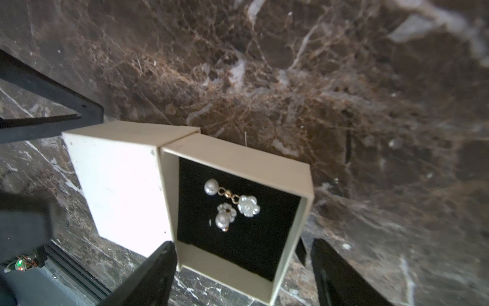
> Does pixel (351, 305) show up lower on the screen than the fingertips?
Yes
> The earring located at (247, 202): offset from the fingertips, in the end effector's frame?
0.1 cm right; 2.5 cm up; 0.7 cm forward
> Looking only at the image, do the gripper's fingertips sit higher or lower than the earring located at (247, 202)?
Lower
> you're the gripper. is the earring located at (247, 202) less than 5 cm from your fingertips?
Yes
